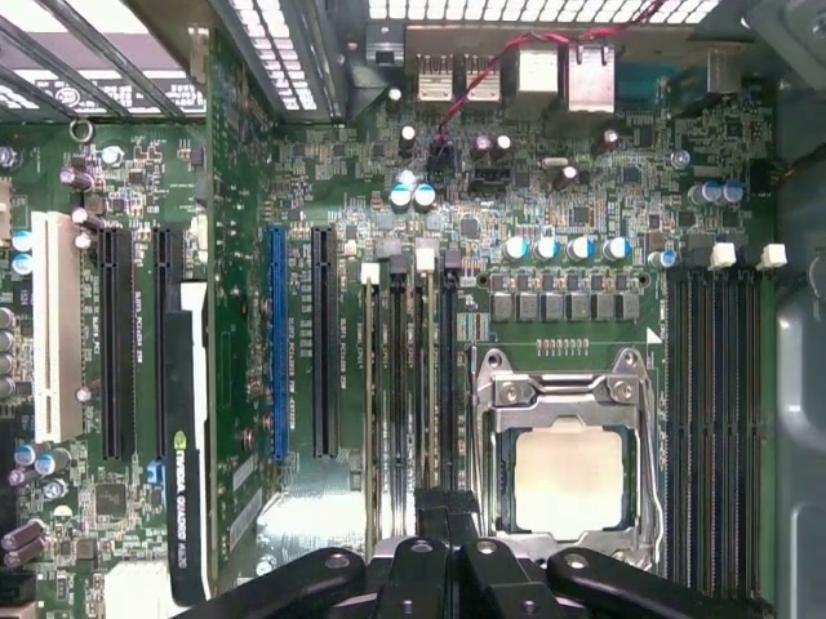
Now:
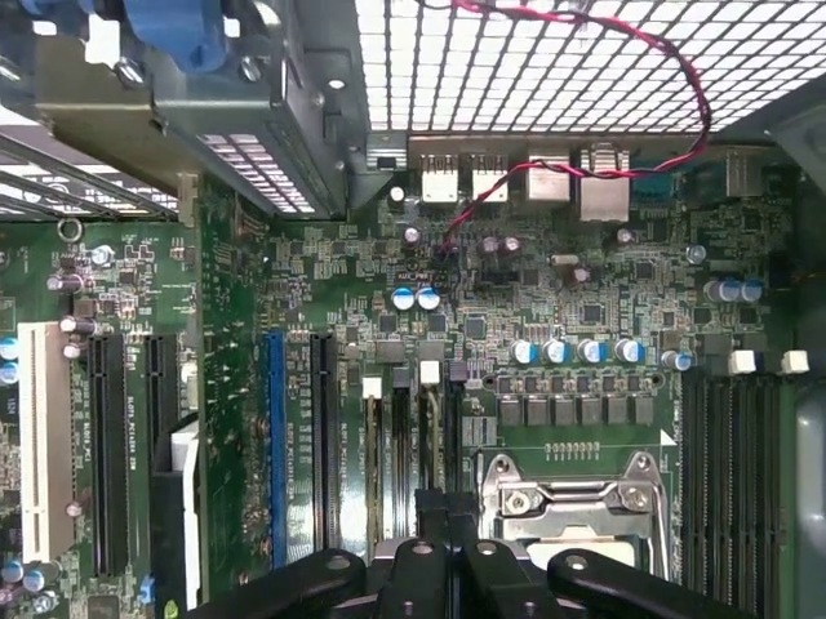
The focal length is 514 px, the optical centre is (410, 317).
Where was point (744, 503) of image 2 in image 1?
[726, 397]
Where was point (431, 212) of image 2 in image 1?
[427, 117]
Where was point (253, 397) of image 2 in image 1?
[257, 273]
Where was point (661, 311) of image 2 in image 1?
[647, 214]
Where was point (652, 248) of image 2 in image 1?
[638, 153]
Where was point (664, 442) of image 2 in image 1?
[650, 340]
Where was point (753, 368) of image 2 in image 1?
[733, 259]
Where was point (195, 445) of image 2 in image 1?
[203, 286]
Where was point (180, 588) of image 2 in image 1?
[187, 419]
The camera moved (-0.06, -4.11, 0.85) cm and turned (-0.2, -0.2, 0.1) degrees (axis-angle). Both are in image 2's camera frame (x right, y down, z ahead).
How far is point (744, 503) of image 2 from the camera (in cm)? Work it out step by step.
Match in image 1: (726, 397)
Lens distortion: small
Corrected for the turn = (726, 397) rotated by (0.2, 0.2, -0.1) degrees = (728, 395)
Parallax in y = 395 − 503 = -108 px
Pixels from centre = 395 − 317 = 78 px
Depth = (focal length × move down − pixels from centre × move ahead) / parallax = (514 × (-4.11) − 78 × 0.85) / (-108) = (-2112.54 − 66.3) / (-108) = -2178.84 / (-108) = 20.2 cm
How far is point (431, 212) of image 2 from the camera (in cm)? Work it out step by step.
Match in image 1: (427, 117)
Lens distortion: small
Corrected for the turn = (427, 117) rotated by (0.2, 0.2, -0.1) degrees = (428, 115)
Parallax in y = 115 − 212 = -97 px
Pixels from centre = 115 − 317 = -202 px
Depth = (focal length × move down − pixels from centre × move ahead) / parallax = (514 × (-4.11) − (-202) × 0.85) / (-97) = (-2112.54 − (-171.7)) / (-97) = -1940.84 / (-97) = 20.0 cm
